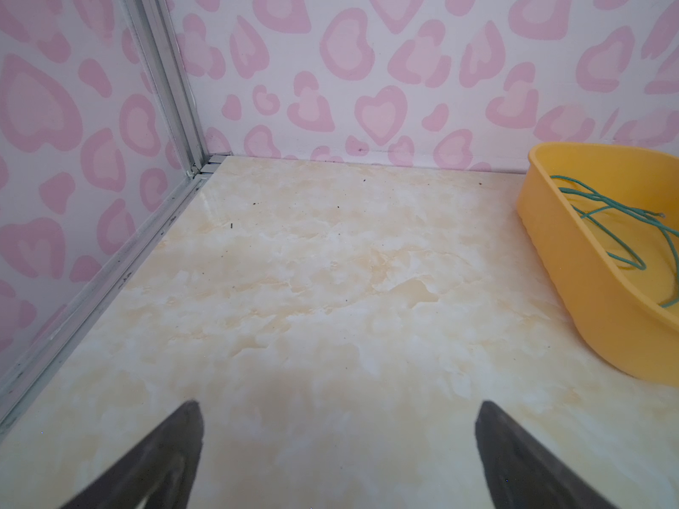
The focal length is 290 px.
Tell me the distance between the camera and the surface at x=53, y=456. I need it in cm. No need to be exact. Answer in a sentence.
The picture puts the surface at x=53, y=456 at a depth of 17 centimetres.
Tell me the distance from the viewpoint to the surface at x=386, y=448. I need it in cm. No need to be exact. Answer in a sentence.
By my estimate, the surface at x=386, y=448 is 18 centimetres from the camera.
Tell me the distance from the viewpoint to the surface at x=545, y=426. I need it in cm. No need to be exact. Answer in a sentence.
The distance between the lens and the surface at x=545, y=426 is 19 centimetres.
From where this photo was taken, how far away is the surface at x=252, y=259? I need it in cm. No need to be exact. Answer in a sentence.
The surface at x=252, y=259 appears at a camera distance of 28 centimetres.
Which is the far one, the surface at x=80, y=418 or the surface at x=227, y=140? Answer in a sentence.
Checking the surface at x=80, y=418 against the surface at x=227, y=140, the farther from the camera turns out to be the surface at x=227, y=140.
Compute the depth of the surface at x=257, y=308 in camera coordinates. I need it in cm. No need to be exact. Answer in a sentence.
The camera sees the surface at x=257, y=308 at a depth of 24 centimetres.
